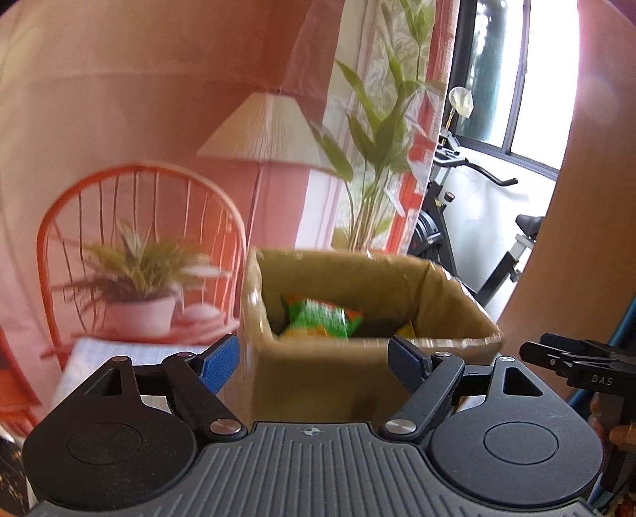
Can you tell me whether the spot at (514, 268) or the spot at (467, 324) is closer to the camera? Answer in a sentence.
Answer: Of the spot at (514, 268) and the spot at (467, 324), the camera is closer to the spot at (467, 324).
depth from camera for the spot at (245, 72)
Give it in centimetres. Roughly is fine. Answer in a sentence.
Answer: Measured from the camera, the spot at (245, 72) is 39 cm away.
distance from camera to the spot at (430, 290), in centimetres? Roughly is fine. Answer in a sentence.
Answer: The distance between the lens and the spot at (430, 290) is 44 cm.
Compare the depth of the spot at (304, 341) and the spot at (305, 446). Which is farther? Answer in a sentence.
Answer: Between the spot at (304, 341) and the spot at (305, 446), the greater distance from the camera belongs to the spot at (304, 341).
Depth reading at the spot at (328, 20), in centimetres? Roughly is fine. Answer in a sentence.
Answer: The spot at (328, 20) sits 40 cm from the camera.
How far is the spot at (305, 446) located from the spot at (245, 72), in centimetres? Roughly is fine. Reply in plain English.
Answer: Straight-line distance, the spot at (305, 446) to the spot at (245, 72): 50 cm.
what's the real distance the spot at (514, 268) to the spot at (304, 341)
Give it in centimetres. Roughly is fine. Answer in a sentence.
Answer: The estimated distance from the spot at (304, 341) to the spot at (514, 268) is 108 cm.
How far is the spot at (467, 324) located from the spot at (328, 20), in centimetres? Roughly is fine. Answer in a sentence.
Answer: A string stretched from the spot at (467, 324) to the spot at (328, 20) would measure 56 cm.
